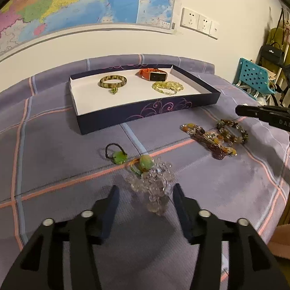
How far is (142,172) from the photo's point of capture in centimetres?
14.2

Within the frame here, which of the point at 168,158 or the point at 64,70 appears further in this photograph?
the point at 64,70

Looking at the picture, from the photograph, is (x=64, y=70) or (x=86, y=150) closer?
(x=86, y=150)

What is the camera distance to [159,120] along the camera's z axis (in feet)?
0.687

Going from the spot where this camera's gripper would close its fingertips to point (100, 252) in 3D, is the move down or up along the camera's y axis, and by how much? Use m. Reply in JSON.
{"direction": "down", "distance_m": 0.046}

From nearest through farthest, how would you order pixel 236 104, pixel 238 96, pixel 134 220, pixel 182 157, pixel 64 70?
pixel 134 220
pixel 182 157
pixel 64 70
pixel 236 104
pixel 238 96

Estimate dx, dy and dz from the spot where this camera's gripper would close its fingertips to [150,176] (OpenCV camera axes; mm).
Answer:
(6, -12, 4)

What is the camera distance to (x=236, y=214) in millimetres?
115

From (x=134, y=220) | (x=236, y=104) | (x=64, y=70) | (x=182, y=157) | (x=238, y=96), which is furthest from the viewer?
(x=238, y=96)

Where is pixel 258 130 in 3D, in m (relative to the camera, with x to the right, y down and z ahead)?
(0.272, -0.040, 0.243)

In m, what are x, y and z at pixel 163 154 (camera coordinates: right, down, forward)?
(0.023, 0.012, 0.164)

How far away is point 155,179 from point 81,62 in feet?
1.221

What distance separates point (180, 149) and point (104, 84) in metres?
0.207

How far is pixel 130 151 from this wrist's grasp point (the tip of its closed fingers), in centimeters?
5.2

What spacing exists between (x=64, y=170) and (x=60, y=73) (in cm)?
30.7

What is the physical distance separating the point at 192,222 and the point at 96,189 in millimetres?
95

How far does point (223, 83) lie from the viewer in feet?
1.424

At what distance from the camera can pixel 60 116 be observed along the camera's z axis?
7.63 inches

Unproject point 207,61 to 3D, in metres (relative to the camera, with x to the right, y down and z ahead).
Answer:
(0.308, -0.421, 0.533)

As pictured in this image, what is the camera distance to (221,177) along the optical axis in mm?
148

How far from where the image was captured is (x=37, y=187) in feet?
0.364

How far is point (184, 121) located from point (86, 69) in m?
0.307

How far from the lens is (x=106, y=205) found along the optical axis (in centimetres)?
8.2

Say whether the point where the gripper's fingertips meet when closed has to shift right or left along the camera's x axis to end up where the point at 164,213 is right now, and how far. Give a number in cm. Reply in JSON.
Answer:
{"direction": "right", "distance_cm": 1.9}

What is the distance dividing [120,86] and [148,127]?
0.140m

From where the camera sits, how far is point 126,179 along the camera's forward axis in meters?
0.136

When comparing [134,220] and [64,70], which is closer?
[134,220]
